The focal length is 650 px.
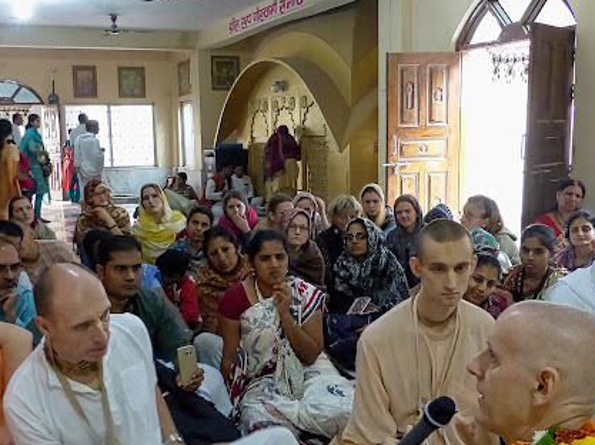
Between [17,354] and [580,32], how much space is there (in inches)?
219

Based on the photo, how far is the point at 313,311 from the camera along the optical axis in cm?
350

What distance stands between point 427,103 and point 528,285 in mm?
4094

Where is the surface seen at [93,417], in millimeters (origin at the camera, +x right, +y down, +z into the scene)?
(-685, 654, 2133)

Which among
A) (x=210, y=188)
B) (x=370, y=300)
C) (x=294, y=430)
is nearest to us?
(x=294, y=430)

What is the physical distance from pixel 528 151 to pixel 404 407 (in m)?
4.27

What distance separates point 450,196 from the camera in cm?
802

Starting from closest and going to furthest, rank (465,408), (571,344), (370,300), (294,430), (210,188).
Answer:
1. (571,344)
2. (465,408)
3. (294,430)
4. (370,300)
5. (210,188)

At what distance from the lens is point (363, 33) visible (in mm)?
10350

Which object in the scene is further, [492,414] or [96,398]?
[96,398]

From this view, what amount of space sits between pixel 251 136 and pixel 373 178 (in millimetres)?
4175

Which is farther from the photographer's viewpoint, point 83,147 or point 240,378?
point 83,147

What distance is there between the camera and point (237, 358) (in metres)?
3.48

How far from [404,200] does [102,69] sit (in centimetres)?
1234

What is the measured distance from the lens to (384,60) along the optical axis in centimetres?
853

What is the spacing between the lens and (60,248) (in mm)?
4483

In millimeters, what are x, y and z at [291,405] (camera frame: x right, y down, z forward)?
(-30, 932, 3271)

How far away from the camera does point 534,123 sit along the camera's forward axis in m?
6.04

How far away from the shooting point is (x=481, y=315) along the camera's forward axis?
252 centimetres

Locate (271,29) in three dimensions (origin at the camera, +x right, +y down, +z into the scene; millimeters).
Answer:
(-524, -3873, 13157)

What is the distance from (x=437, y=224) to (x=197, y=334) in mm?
2123

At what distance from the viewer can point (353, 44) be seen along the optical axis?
10.4m

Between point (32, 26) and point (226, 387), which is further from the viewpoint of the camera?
point (32, 26)
